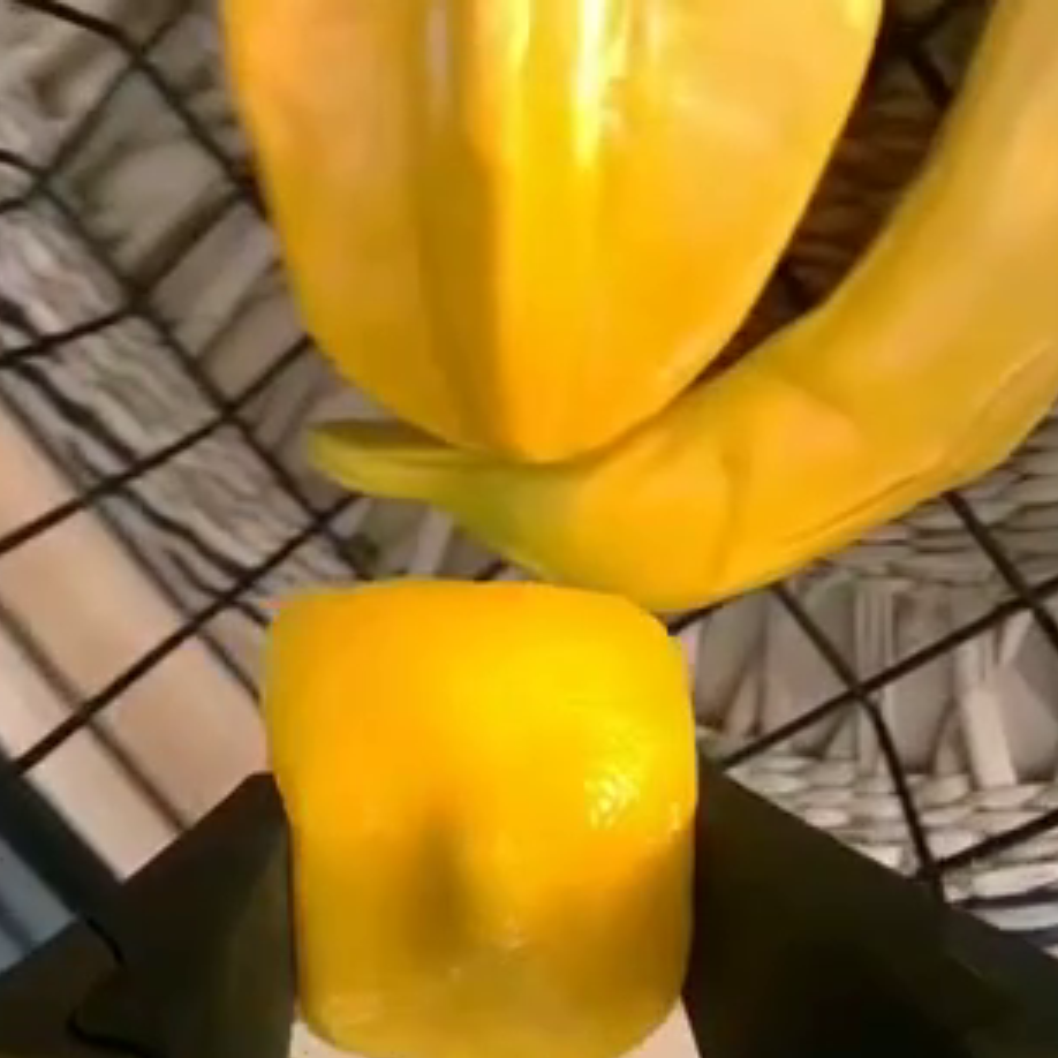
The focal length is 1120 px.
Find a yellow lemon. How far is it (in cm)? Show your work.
Location: (475, 824)
Edges: (292, 828), (693, 828)
Size in pixels = 693 - 292 = 401 px
True size ≈ 3.3 cm
Distance from the camera = focal length · true size / size in pixels = 1120 · 3.3 / 401 = 9.2 cm
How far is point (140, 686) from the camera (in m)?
0.24
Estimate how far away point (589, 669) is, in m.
0.10
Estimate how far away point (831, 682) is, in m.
0.19
